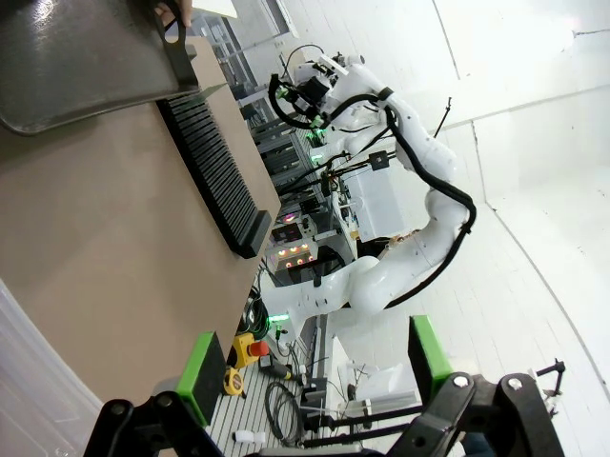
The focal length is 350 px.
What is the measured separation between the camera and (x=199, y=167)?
2.128ft

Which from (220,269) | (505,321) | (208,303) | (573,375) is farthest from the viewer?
(505,321)

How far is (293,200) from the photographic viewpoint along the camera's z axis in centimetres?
279.5

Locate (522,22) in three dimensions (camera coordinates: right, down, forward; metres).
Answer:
(2.693, -2.609, 3.074)

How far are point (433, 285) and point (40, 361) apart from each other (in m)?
3.97

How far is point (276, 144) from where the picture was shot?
2.67 m

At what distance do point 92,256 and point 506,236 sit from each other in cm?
440.1

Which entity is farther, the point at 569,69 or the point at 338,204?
the point at 569,69

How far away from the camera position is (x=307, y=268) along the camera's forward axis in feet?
10.63

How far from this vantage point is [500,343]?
2789mm

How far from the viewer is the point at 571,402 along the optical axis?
198.5cm

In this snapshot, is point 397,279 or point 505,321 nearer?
point 397,279

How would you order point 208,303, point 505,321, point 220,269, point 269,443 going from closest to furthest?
point 208,303
point 220,269
point 269,443
point 505,321

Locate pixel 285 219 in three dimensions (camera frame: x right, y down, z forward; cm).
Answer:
(-15.9, -11.8, 287.7)

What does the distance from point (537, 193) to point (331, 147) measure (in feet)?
10.86

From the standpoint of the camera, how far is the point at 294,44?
3.30m

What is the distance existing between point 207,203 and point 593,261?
4053 millimetres

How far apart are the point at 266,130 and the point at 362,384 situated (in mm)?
2124

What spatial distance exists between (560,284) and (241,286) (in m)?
3.59

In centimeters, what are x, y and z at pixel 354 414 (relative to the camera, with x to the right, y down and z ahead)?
(18.4, 67.2, 115.5)

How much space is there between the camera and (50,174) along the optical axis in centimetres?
32.8

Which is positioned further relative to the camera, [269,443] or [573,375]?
[573,375]

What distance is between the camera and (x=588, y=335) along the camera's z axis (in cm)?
231.5
